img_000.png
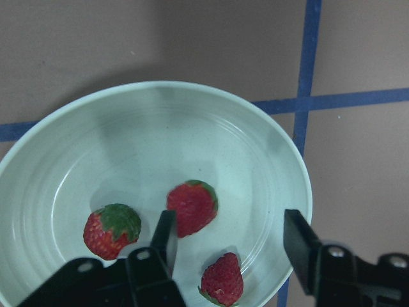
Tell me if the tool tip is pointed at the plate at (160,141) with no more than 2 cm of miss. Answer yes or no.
no
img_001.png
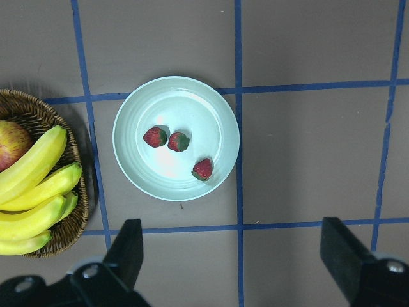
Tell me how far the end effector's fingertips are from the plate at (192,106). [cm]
around 33.1 cm
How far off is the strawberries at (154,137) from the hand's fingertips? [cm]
around 31.5 cm
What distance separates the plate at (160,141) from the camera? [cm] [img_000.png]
around 17.8 cm
